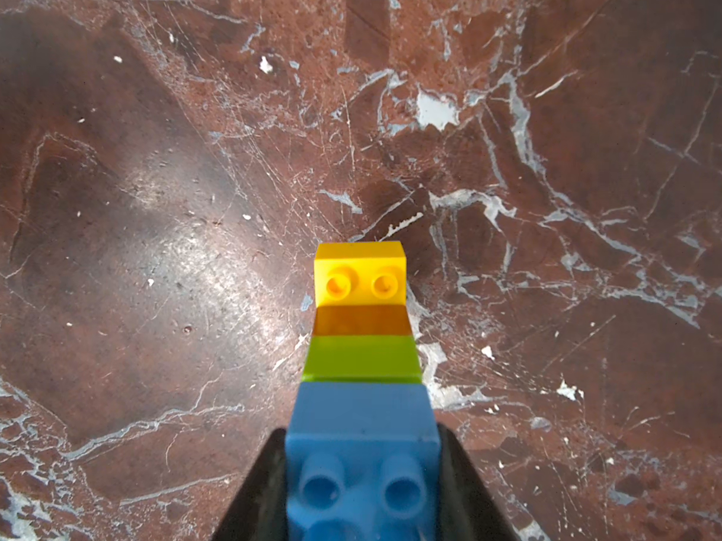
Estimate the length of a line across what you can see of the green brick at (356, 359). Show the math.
Physical span ≈ 3.2 cm
Endpoints: (306, 359), (418, 359)
Span in pixels = 418 − 306 = 112 px
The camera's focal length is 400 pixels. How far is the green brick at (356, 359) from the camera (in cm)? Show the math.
Distance = focal length × physical span ÷ span in pixels = 400 × 3.2 ÷ 112 = 11.4 cm
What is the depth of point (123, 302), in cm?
20.2
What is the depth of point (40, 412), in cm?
21.6
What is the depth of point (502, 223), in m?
0.194
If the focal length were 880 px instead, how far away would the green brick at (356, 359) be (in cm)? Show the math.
Distance = focal length × physical span ÷ span in pixels = 880 × 3.2 ÷ 112 = 25.1 cm
